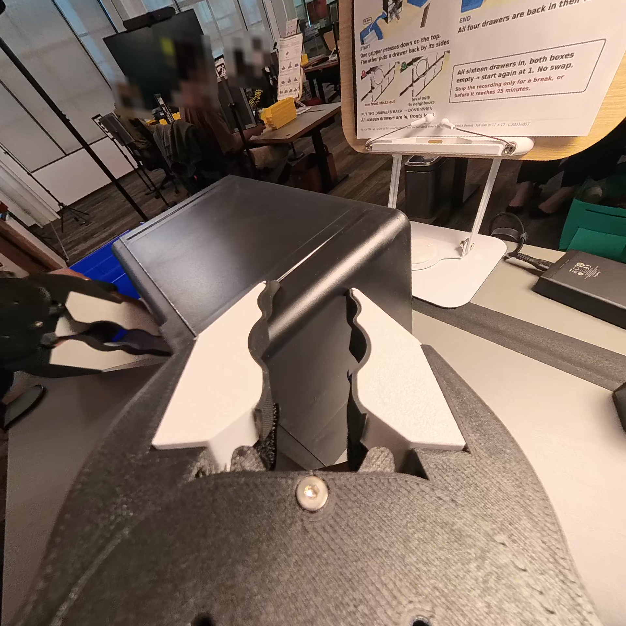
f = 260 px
(1) What is the direct line distance between point column 75, row 216 and point column 194, row 350, in millimetres? Just the number.
Solution: 6350
(2) Give the depth of point column 165, row 236 relative to the camera. [millimetres] Just the number.
Solution: 248
(3) Range to point column 81, row 507, in millimetres? Just the number.
Solution: 51
(4) Tell me the distance from the camera to point column 540, row 329. [millimetres] Just the number.
Solution: 311
